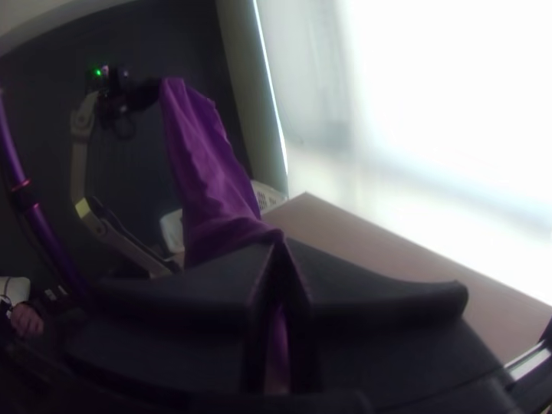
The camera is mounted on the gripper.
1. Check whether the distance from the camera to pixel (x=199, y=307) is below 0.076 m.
Yes
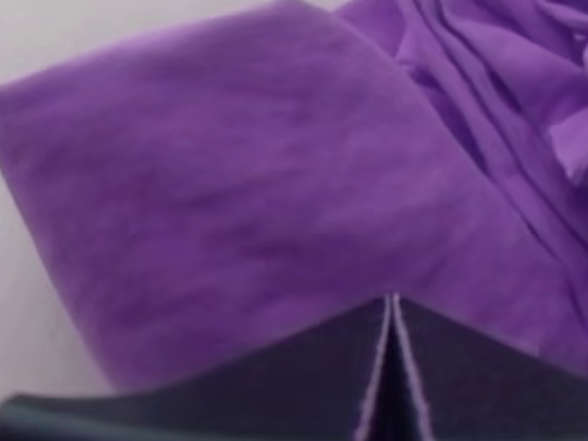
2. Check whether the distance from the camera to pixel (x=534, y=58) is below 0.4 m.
Yes
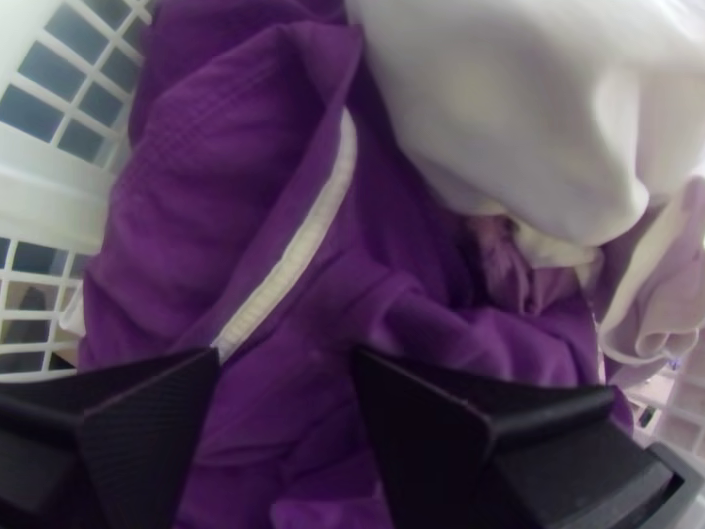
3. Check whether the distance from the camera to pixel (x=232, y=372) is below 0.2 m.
Yes
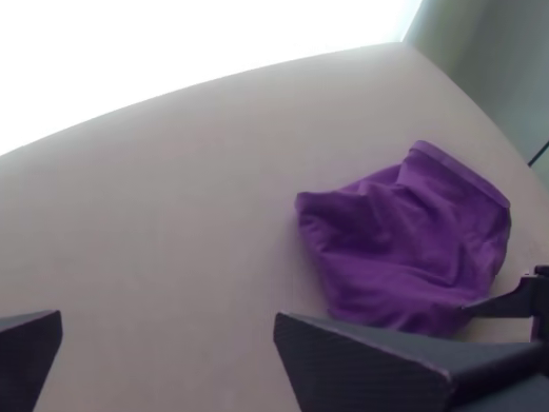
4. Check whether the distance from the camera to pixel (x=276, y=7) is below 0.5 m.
No
